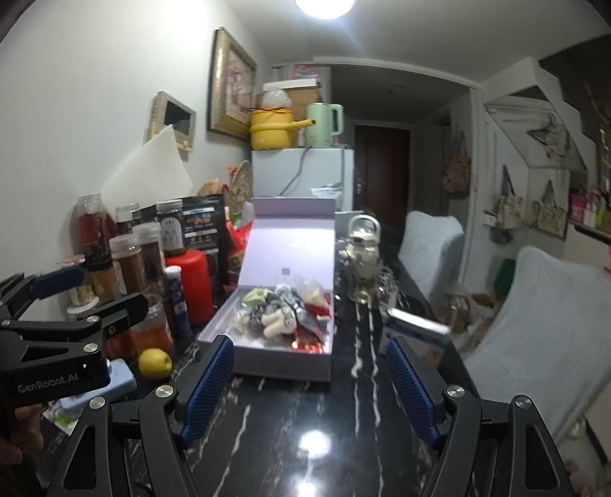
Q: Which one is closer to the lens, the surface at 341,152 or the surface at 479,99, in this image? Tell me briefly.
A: Should be the surface at 341,152.
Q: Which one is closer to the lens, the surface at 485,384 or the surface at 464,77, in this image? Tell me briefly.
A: Should be the surface at 485,384.
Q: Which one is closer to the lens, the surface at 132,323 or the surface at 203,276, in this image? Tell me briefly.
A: Should be the surface at 132,323.
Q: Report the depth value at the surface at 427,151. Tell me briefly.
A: Roughly 3188 mm from the viewpoint.
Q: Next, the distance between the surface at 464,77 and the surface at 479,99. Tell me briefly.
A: About 226 mm, straight-line.
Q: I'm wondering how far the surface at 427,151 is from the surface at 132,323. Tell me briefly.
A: About 3858 mm, straight-line.
